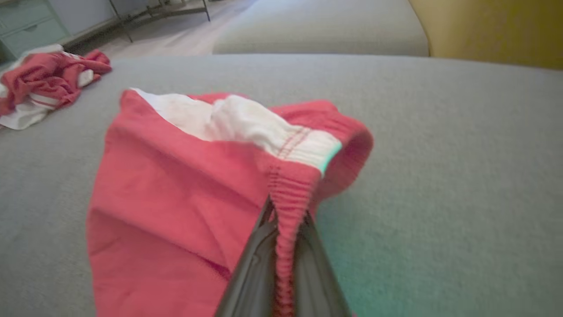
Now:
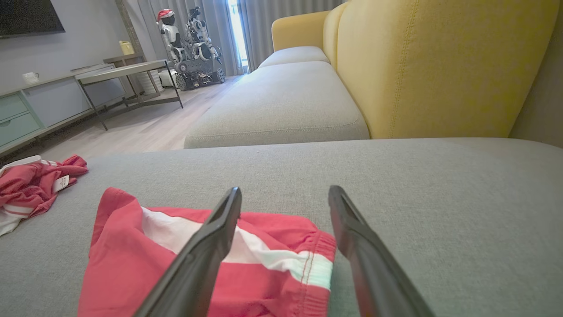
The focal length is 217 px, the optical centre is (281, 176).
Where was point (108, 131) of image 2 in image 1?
[133, 43]
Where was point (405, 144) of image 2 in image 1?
[482, 65]
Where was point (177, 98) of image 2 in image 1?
[204, 9]
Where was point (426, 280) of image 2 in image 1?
[495, 211]
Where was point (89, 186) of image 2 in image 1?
[113, 83]
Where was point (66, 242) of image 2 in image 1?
[92, 132]
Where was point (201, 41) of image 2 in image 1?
out of view
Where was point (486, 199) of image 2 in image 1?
out of view
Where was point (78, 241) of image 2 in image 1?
[104, 132]
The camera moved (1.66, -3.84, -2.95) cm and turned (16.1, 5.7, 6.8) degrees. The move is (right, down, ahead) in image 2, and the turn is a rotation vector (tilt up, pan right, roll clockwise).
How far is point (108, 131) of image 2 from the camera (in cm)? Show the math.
In image 1: (133, 43)
Lens distortion: small
Without the rotation = (133, 43) rotated by (-16.1, -5.7, -6.8) degrees = (107, 128)
Shift in y = 128 − 131 = -3 px, too small to triangulate
Depth by eye ≈ 195.7 cm
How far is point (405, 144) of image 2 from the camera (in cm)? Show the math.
In image 1: (482, 65)
Lens distortion: too large to triangulate
Depth by eye ≈ 38.2 cm
